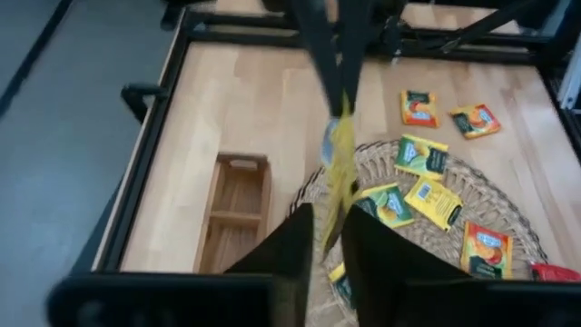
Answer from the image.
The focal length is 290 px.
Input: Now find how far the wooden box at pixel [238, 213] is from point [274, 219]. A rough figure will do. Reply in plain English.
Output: Straight-line distance, point [274, 219] to the wooden box at pixel [238, 213]: 53 mm.
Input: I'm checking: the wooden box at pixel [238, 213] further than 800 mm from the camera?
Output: no
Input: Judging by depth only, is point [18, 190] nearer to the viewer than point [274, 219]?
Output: no
